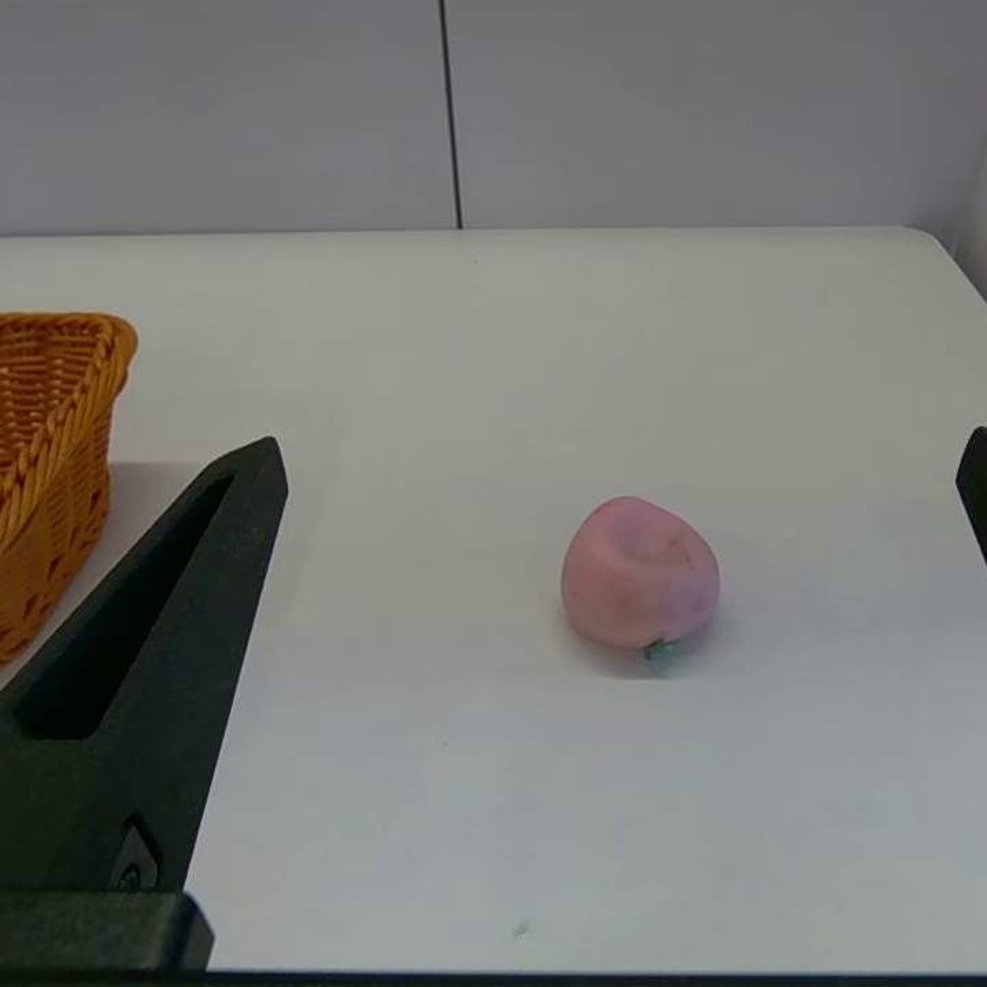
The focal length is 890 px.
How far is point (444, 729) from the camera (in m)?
0.32
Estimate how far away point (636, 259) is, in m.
0.64
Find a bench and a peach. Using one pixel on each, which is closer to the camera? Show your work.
Bench: at (539, 317), depth ≈ 57.7 cm
Peach: at (640, 575), depth ≈ 31.4 cm
Depths: 31.4 < 57.7
Closer to the camera: peach
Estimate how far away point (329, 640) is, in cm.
35.6
